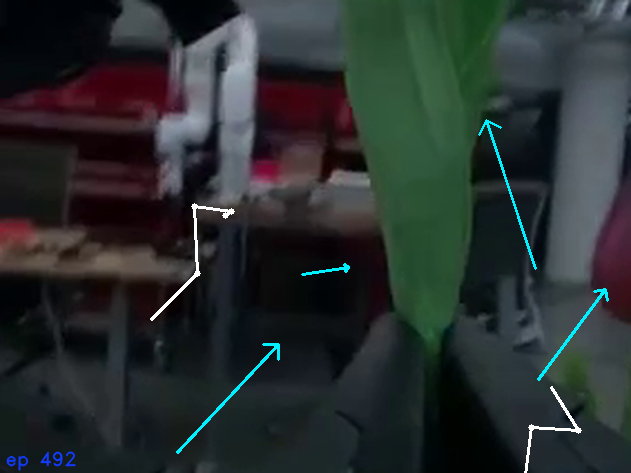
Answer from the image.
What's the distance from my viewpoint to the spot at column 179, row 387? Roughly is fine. Roughly 11 feet.
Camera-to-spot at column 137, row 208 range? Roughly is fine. Around 12 feet.
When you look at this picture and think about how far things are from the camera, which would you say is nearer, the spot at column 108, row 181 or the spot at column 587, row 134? The spot at column 108, row 181, I think.
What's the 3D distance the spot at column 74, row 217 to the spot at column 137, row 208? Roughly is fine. It comes to 1 foot.
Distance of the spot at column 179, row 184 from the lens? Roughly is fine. 8 feet, roughly.
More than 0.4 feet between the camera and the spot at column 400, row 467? no
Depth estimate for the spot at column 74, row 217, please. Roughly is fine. Maybe 12 feet.
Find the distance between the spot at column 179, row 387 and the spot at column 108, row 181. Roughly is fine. roughly 4 feet
